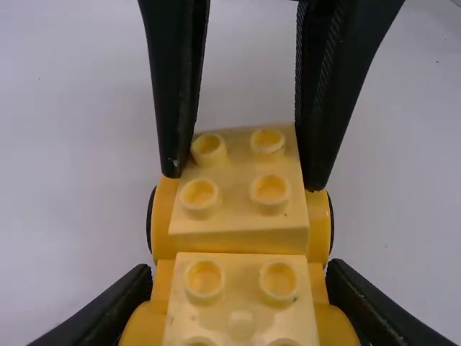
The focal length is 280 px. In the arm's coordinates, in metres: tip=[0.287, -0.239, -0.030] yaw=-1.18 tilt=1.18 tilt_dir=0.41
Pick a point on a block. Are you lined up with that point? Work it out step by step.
Block: at (231, 299)
Where the gripper would land if it went straight down: (238, 277)
Gap right in the picture ≈ -0.001 m
Gap up in the picture ≈ -0.017 m
Picture right, in the arm's axes = (cos(yaw), sin(yaw)) = (cos(-1.18), sin(-1.18)) = (0.381, -0.925)
Picture up, in the arm's axes = (-sin(yaw), cos(yaw)) = (0.925, 0.381)
Move = gap right × picture right + gap up × picture up = -0.001 × (0.381, -0.925) + (-0.017) × (0.925, 0.381) = (-0.016, -0.006) m
Goal = tip + move = (0.287, -0.239) + (-0.016, -0.006) = (0.271, -0.245) m
Distance to move = √((-0.016)² + (-0.006)²) = 0.017 m
Lined up (within 0.02 m)? 0.017 < 0.02, so yes
